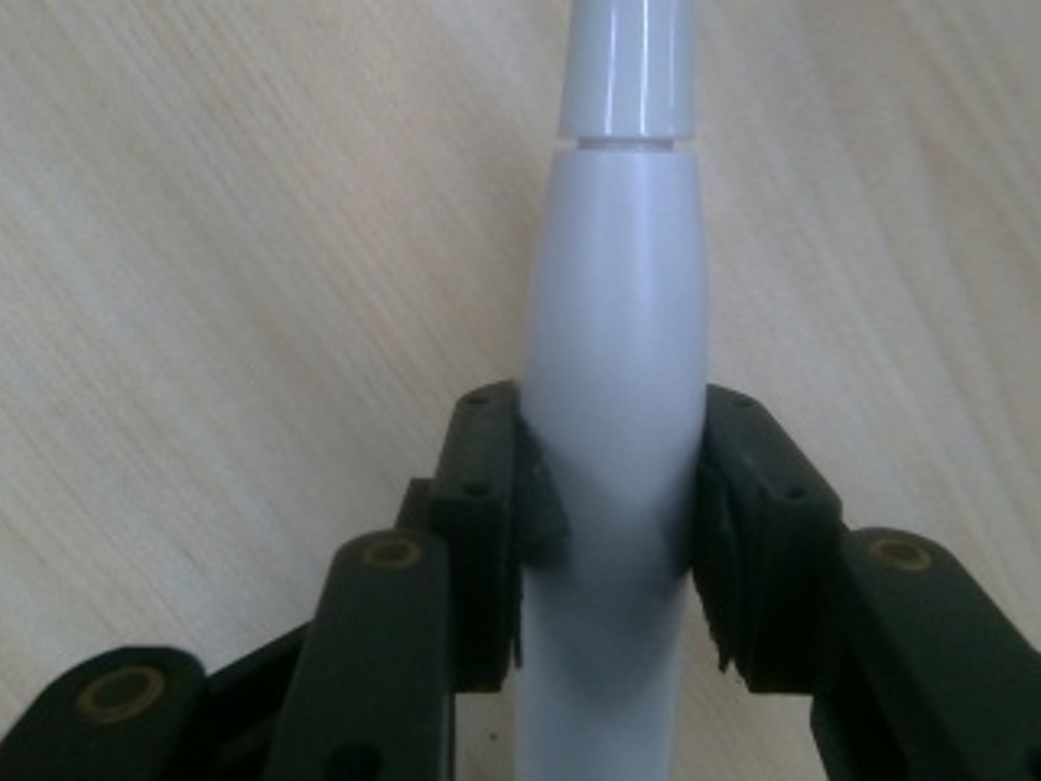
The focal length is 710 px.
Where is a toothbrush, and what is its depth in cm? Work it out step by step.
Location: (616, 362)
Opposite edges: (522, 389), (704, 391)
Size in the image = √((704 - 522)² + (391 - 389)²) = 182 px
Physical size ≈ 2.3 cm
Depth = focal length × physical size / size in the image = 710 × 2.3 / 182 = 9.0 cm
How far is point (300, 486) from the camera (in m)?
0.134
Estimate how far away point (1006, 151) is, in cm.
13.3
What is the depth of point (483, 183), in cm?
12.8
